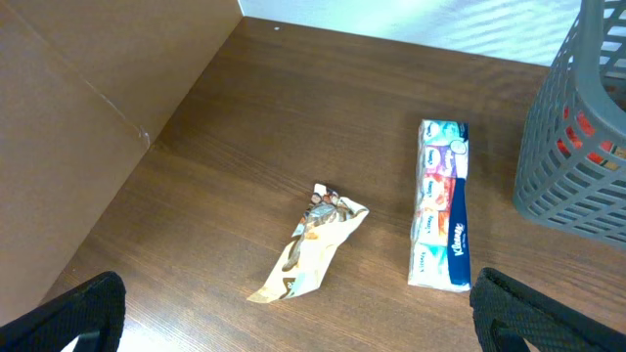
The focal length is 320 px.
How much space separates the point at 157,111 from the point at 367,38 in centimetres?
48.5

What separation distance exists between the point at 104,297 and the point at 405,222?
47.9 centimetres

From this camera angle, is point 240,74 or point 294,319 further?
point 240,74

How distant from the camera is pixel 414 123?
59.9cm

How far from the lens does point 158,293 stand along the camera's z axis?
0.523m

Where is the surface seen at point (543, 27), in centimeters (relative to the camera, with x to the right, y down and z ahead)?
(40.6, -26.6, 55.8)

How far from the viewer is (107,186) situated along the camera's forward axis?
0.603m

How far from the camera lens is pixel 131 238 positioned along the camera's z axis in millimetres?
577

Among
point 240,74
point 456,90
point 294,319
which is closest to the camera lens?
point 294,319

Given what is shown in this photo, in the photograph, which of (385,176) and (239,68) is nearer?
(385,176)

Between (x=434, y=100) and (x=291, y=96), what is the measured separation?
0.289m

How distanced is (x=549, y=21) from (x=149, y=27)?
0.718 m

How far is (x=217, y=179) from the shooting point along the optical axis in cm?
60.8

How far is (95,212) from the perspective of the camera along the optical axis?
59.5cm

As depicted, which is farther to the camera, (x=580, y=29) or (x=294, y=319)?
(x=294, y=319)

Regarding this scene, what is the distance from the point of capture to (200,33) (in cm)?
71.1

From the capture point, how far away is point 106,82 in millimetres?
544

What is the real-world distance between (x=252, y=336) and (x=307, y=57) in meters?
0.574

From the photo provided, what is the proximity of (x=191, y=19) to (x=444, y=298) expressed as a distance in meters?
0.721

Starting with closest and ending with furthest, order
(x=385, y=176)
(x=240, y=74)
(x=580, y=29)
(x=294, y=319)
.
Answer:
(x=580, y=29) → (x=294, y=319) → (x=385, y=176) → (x=240, y=74)

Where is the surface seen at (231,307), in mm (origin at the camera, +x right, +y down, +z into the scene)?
(-131, 204, 496)

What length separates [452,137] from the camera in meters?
0.505

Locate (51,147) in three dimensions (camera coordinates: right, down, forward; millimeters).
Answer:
(-413, -48, 493)
